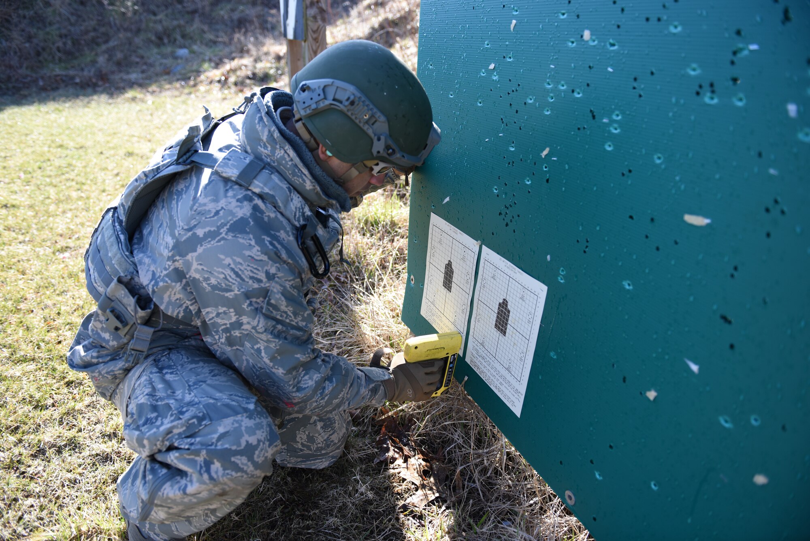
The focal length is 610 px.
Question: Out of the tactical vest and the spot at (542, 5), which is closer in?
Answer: spot at (542, 5)

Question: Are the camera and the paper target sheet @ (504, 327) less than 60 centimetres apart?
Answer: Nope.

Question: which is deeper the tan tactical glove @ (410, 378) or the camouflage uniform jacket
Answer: tan tactical glove

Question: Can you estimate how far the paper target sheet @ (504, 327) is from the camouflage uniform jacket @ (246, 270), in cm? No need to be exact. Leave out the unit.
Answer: 47

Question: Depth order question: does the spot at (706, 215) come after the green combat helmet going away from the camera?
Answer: Nope.

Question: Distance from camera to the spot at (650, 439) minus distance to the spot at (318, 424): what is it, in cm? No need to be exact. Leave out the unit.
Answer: -41

